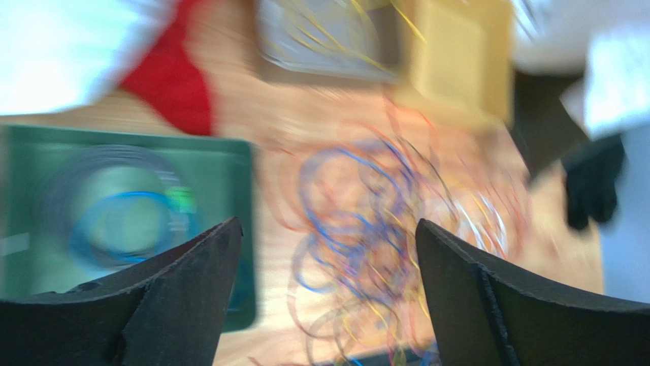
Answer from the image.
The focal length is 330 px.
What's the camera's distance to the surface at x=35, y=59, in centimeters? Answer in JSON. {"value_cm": 22.4}
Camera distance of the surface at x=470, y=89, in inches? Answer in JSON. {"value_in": 21.1}
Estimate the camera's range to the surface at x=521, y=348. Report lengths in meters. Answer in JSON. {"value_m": 0.067}
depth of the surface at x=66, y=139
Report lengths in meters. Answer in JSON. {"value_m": 0.290}
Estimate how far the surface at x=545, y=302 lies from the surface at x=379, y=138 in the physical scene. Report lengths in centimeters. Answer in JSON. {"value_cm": 40.7}
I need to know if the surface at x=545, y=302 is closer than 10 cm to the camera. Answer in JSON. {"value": true}
